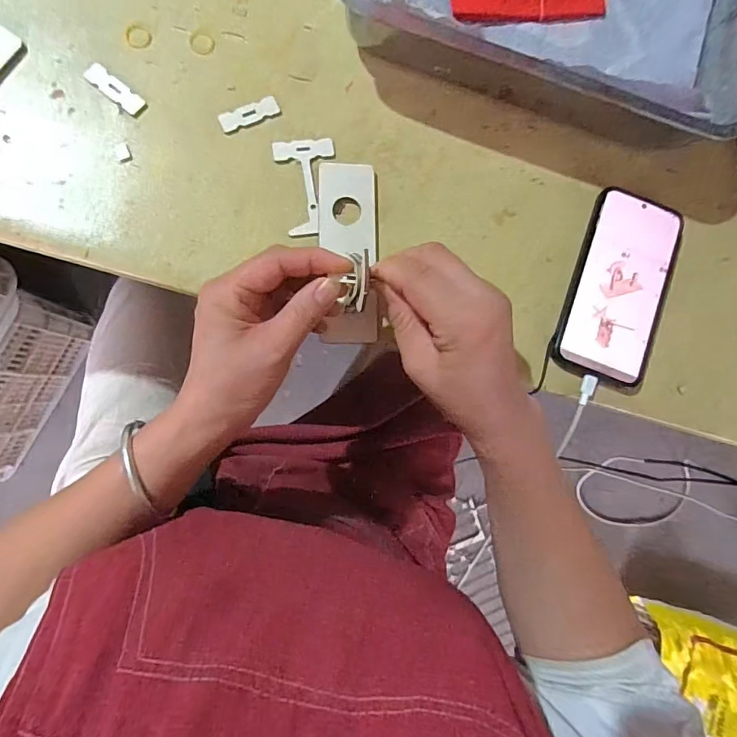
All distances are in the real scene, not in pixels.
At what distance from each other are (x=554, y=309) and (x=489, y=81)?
200 millimetres

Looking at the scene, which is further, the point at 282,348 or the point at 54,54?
the point at 54,54

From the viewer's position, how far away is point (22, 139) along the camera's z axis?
0.334 meters

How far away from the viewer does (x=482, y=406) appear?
0.960 ft

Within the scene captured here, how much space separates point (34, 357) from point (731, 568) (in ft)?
5.464

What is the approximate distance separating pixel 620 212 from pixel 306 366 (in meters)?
0.805

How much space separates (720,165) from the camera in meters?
0.428

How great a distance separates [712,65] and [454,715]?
1.685 ft

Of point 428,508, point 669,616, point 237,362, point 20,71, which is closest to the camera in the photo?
point 237,362

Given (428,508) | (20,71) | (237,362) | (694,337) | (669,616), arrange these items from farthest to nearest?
1. (669,616)
2. (428,508)
3. (694,337)
4. (20,71)
5. (237,362)

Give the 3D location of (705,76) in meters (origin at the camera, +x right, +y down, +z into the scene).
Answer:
(0.286, -0.249, 0.398)

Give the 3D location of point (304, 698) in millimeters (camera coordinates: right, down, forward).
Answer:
(-27, 137, 197)

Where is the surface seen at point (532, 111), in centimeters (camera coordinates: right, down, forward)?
(14.1, -22.3, 39.8)

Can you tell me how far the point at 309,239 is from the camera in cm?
36.3

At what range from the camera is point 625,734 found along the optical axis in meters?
0.272

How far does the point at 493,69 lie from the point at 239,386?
335 millimetres

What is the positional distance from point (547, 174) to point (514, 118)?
56 millimetres

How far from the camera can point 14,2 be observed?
338 mm

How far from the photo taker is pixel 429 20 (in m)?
0.329

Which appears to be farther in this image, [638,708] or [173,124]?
[173,124]

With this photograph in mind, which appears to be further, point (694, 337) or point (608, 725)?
point (694, 337)

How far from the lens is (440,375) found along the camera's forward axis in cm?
29.0

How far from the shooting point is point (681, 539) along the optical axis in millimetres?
1239
